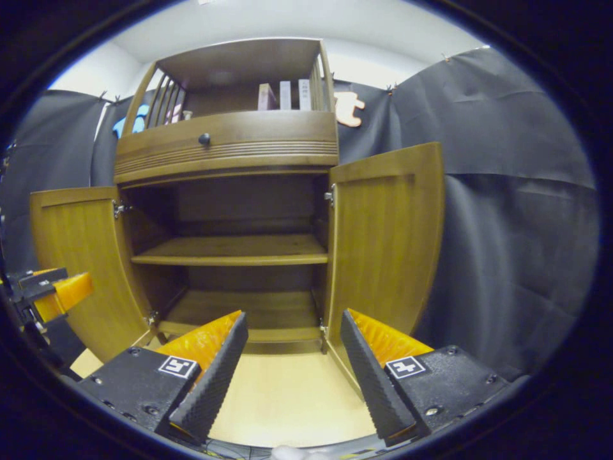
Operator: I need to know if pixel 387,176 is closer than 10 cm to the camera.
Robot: no
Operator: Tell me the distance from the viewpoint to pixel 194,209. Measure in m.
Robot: Roughly 0.708 m from the viewpoint.
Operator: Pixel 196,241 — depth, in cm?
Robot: Looks like 58.4 cm.
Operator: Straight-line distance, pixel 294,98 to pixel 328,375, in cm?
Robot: Just about 103.7 cm.
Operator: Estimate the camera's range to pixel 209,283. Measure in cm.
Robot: Depth: 77.7 cm.
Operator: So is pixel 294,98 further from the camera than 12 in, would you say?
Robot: yes
